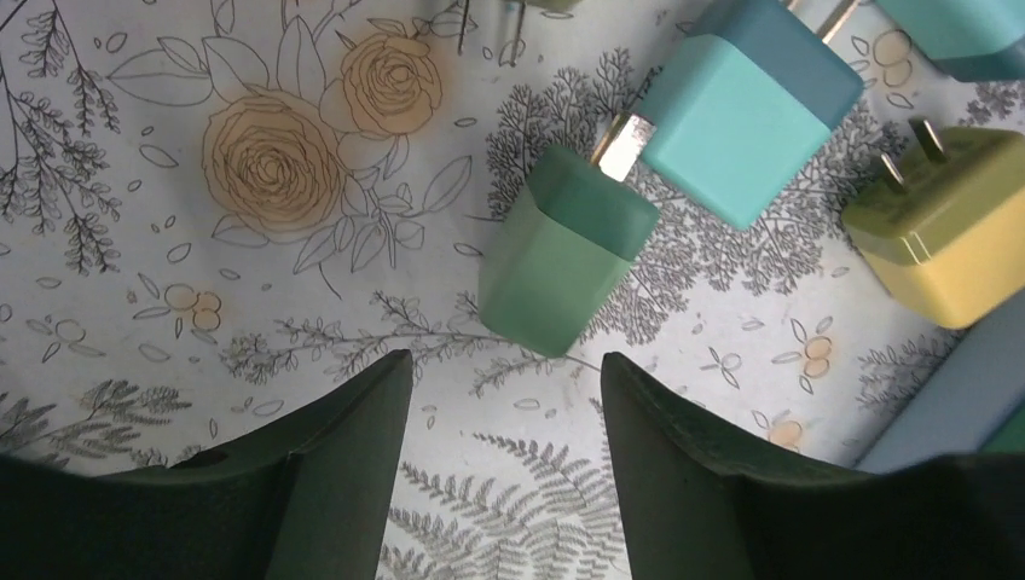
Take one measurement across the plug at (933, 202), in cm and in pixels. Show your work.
True span ≈ 5.7 cm
Edge pixels: (933, 128), (933, 320)
Span in the image = 320 - 128 = 192 px
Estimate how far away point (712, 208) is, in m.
0.14
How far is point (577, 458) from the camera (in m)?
0.19
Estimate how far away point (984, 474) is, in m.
0.03
